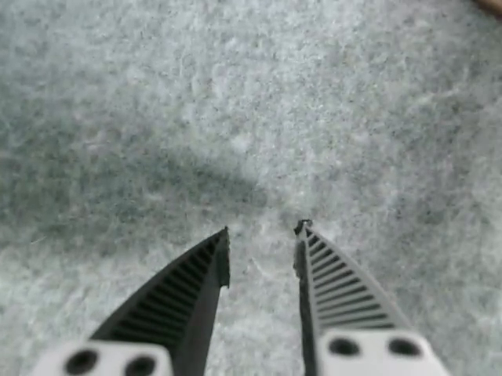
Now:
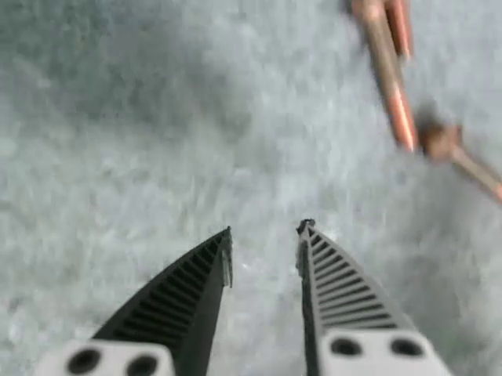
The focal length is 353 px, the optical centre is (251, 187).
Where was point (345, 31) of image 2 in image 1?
out of view
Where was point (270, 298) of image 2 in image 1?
[305, 194]
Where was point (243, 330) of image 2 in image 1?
[284, 242]
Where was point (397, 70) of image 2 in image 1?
out of view
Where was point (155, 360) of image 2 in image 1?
on the gripper
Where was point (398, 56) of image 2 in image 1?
out of view
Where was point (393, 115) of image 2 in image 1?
out of view
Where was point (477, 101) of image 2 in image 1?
out of view
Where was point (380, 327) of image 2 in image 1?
on the gripper
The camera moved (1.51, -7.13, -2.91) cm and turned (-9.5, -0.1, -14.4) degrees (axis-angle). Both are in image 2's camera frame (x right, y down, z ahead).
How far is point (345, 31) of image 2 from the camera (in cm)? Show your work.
Match in image 1: out of view, so can't triangulate
Depth ≈ 16.2 cm
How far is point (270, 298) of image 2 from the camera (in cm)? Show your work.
Match in image 1: (305, 194)
Lens distortion: small
Without the rotation = (305, 194) rotated by (9.5, 0.1, 14.4) degrees = (310, 149)
Parallax in y = 149 − 298 = -149 px
Pixels from centre = 149 − 187 = -38 px
Depth = (focal length × move down − pixels from centre × move ahead) / parallax = (353 × (-7.13) − (-38) × (-2.91)) / (-149) = (-2516.89 − 110.58) / (-149) = -2627.47 / (-149) = 17.6 cm
